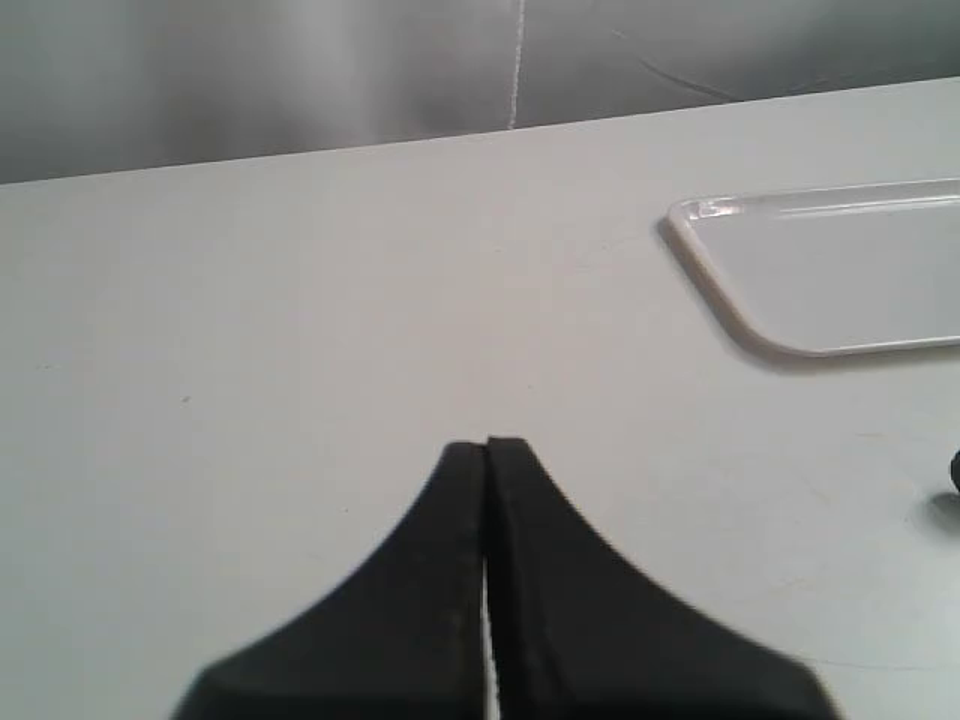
- Along the viewing direction, how far away is the tray at pixel (840, 276)?
A: 44 cm B: 22 cm C: 11 cm
- A
- Where is the tray at pixel (840, 276) left-right relative to the gripper fingers, and how far?
A: 21 cm to the right B: 21 cm to the left
- A
